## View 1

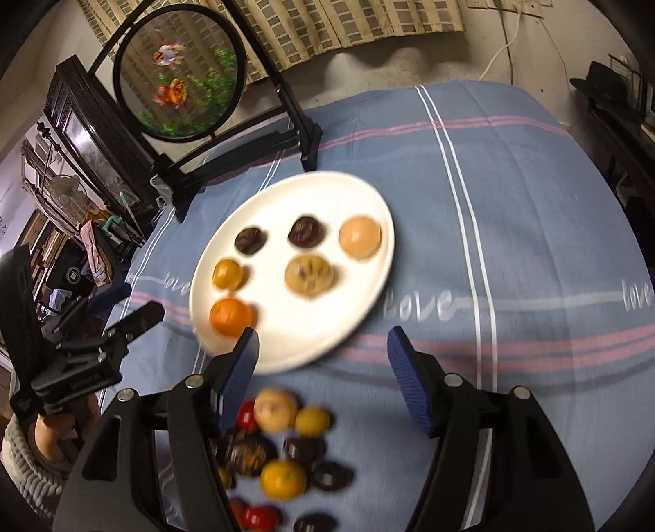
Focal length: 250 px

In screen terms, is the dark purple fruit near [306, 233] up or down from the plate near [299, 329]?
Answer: up
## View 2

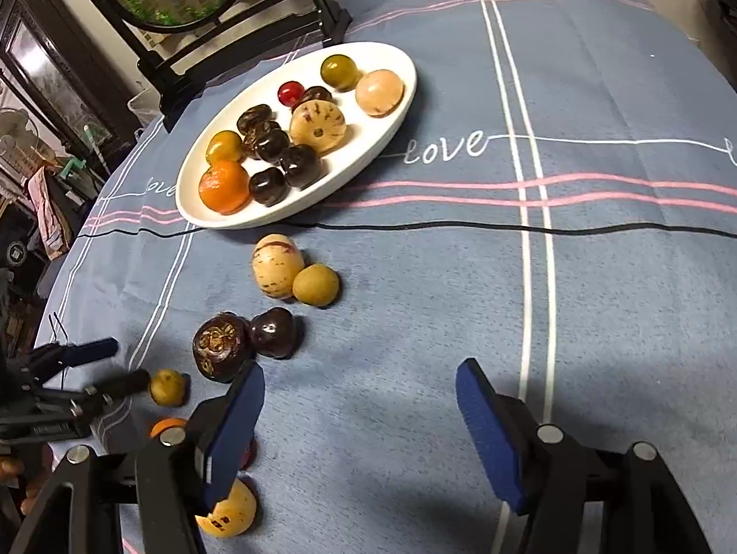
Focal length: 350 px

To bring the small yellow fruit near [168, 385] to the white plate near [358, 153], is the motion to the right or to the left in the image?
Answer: right
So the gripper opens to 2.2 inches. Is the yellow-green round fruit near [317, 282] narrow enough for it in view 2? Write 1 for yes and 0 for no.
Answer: 1
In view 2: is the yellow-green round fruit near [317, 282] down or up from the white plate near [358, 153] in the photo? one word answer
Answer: down
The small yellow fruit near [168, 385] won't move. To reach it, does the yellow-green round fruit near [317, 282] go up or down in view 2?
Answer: down
